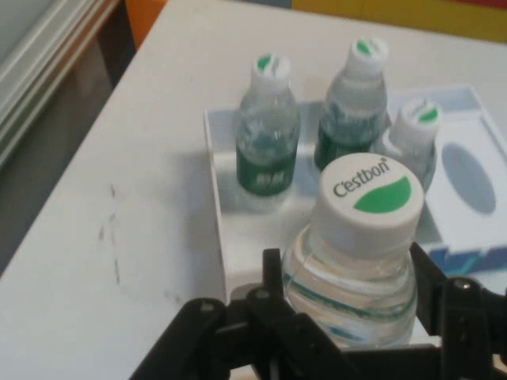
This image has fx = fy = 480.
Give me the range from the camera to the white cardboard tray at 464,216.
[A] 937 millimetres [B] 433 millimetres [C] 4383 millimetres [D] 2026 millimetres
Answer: B
